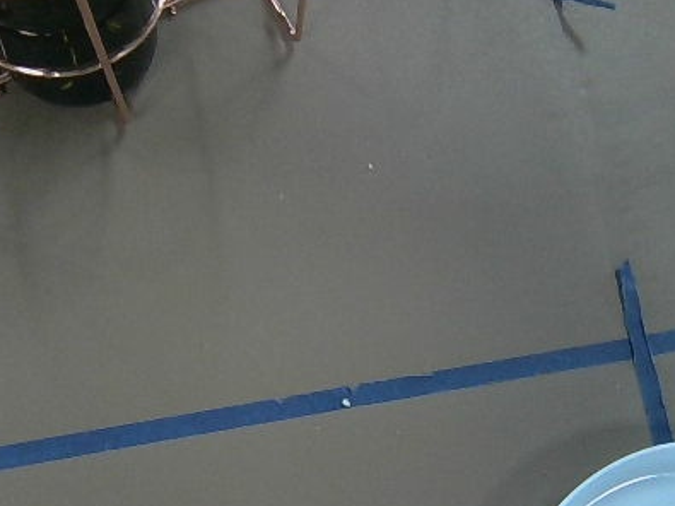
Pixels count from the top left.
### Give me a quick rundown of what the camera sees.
A plain grey-brown surface with a long strip of blue tape running across the lower part and a shorter piece crossing it at the right. A dark rounded object within a copper-coloured wire frame is at the top left. Part of a light blue round dish or lid shows at the bottom right.

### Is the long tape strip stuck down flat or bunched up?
It's lying mostly flat, with a few small nicks along its upper edge.

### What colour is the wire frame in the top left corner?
It's a shiny copper colour.

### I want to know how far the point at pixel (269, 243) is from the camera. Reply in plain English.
35.0 centimetres, roughly.

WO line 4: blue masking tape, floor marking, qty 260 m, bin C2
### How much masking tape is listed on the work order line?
260 m

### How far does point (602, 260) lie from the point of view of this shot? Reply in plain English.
Its depth is about 36.7 centimetres.

